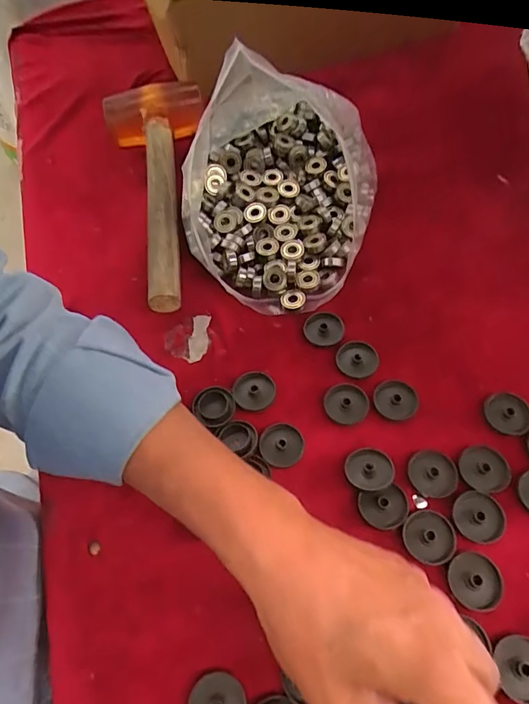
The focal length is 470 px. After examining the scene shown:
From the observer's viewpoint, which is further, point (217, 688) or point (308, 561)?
point (217, 688)

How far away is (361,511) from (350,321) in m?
0.152

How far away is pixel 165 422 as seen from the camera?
0.249 metres

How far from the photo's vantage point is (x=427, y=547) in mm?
307

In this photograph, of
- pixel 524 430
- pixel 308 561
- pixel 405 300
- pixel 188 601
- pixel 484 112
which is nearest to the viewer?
pixel 308 561

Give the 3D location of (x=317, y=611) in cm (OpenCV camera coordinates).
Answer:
(2.3, 11.2, 20.2)

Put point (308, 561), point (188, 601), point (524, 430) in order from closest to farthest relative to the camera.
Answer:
point (308, 561) < point (188, 601) < point (524, 430)

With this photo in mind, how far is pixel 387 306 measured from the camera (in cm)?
40.3

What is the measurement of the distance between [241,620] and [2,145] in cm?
186.8

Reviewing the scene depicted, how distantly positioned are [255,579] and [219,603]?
4.36 inches

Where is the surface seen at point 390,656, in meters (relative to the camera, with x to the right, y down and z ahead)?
(0.052, 0.126, 0.195)

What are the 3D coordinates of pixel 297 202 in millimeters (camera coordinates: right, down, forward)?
(31, -141, 441)

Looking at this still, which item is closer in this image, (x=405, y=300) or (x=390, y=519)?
(x=390, y=519)

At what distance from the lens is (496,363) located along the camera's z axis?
371 millimetres

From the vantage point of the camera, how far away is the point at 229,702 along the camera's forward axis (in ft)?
0.888

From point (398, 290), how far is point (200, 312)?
175 millimetres

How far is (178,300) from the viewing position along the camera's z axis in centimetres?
40.5

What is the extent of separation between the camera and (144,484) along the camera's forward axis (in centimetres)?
23.3

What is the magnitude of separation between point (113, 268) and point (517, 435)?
16.78 inches

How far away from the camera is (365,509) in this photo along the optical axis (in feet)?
1.057

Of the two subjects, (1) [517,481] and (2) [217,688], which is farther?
(1) [517,481]

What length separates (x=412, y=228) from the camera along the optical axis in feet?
1.484

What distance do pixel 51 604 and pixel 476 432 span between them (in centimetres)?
31.7
